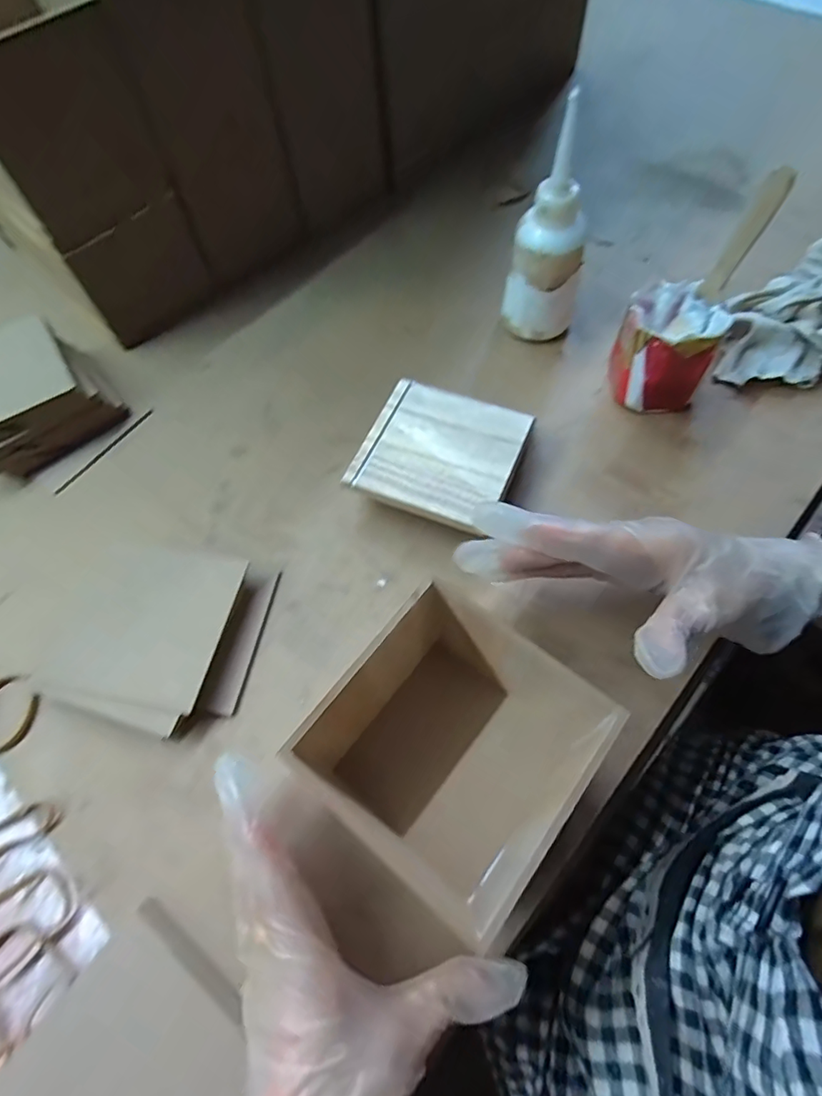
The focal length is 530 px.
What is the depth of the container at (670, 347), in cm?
41.5
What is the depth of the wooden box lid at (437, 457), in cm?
38.1
